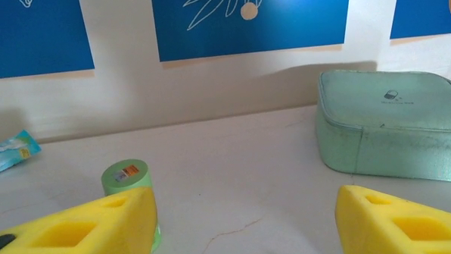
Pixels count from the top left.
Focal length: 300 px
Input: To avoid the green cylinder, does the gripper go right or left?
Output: right
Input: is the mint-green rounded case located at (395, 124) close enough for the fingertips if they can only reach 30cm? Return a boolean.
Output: false
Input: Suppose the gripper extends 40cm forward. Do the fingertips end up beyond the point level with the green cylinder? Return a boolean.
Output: true
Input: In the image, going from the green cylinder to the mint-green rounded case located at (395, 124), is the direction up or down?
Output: up
